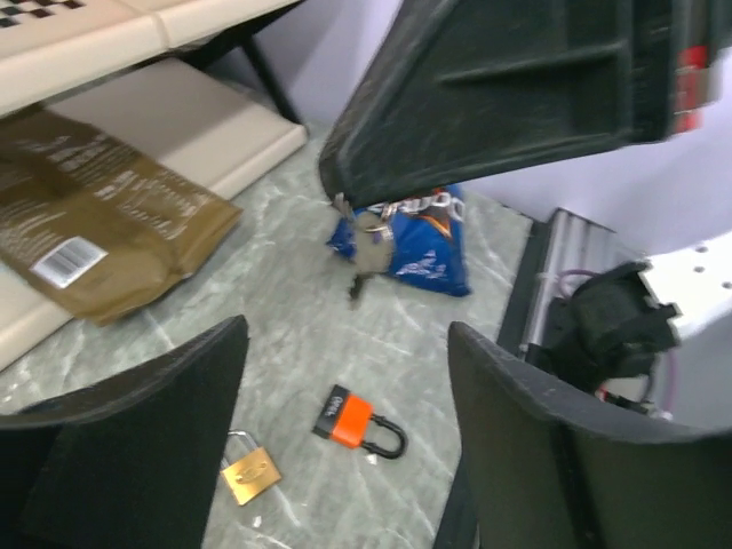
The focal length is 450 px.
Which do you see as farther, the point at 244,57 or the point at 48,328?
the point at 244,57

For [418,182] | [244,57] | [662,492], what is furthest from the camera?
[244,57]

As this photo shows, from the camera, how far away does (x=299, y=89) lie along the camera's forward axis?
0.728 meters

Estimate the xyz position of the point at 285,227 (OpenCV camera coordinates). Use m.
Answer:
(-0.096, -0.061, 0.543)

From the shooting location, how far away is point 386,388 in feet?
1.443

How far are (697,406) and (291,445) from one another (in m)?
0.459

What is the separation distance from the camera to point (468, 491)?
1.298 ft

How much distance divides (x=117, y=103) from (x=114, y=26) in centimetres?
30.7

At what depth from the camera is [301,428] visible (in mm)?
398

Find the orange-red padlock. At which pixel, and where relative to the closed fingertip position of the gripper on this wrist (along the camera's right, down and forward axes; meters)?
(359, 421), offset (0.002, 0.108, 0.242)

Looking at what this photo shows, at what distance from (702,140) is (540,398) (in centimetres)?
63.7

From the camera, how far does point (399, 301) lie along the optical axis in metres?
0.510

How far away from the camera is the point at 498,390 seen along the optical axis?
0.311 ft

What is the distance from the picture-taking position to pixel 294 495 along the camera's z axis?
36.2 cm

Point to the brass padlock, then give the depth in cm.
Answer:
(251,472), 35.6 cm

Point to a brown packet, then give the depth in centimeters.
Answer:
(103, 223), 42.2 centimeters

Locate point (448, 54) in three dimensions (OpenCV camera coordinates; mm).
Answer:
(19, -51, 101)

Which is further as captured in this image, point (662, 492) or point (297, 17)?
point (297, 17)

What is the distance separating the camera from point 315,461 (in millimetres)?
382

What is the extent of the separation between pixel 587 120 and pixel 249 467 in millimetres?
345
